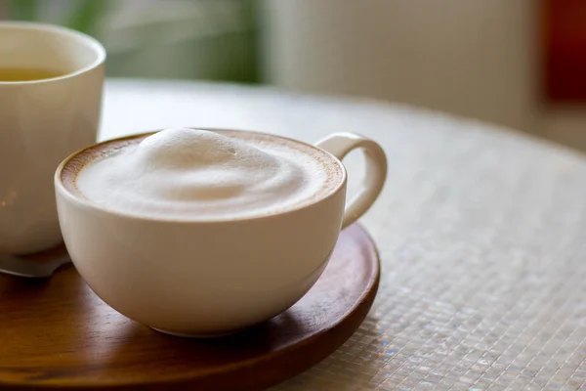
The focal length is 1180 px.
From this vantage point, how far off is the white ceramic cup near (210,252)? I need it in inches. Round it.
16 in
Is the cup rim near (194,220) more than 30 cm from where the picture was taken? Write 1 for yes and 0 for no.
1
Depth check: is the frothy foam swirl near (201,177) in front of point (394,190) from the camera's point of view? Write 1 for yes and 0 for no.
1
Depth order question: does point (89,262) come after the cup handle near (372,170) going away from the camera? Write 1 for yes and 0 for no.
0
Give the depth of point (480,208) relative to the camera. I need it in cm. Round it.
62 cm
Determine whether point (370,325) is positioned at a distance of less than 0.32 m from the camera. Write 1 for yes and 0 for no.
0
